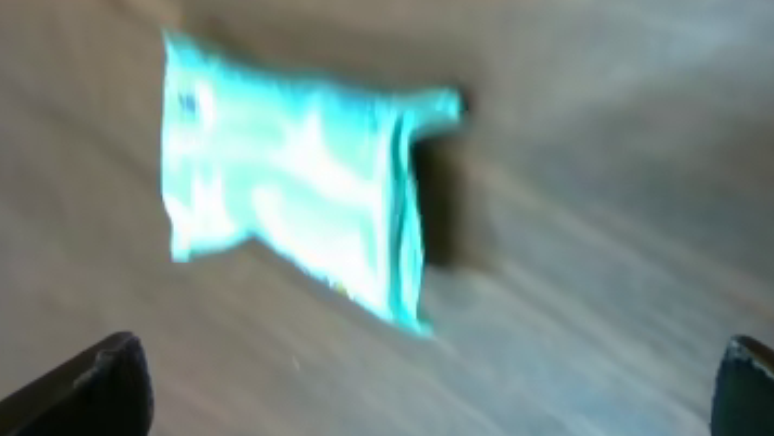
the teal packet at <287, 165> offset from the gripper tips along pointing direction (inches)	5.1
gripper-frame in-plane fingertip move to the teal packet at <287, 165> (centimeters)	left 4.7, down 3.9
